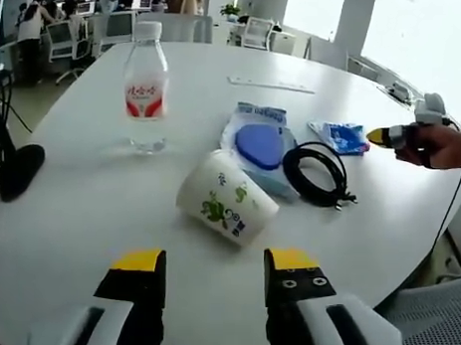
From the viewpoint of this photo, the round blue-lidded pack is 306 mm away.
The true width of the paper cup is 80 mm.
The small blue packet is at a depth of 386 mm.
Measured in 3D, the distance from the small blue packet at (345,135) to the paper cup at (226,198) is 348 mm.
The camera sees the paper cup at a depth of 177 mm.
